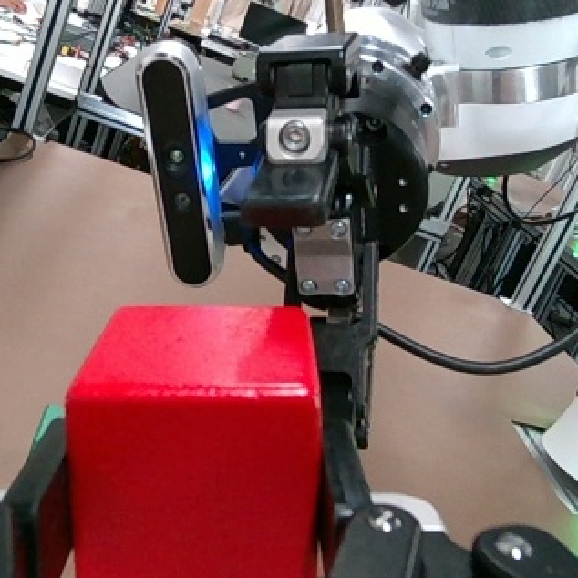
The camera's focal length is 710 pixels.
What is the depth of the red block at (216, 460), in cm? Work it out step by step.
Physical size ≈ 4.6 cm
Opposite edges: (70, 460), (319, 460)
Size in pixels = 319 − 70 = 249 px
Depth = focal length × physical size / size in pixels = 710 × 4.6 / 249 = 13.1 cm
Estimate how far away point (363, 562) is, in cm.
10.4
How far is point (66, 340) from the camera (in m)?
0.831
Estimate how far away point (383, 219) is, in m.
0.325
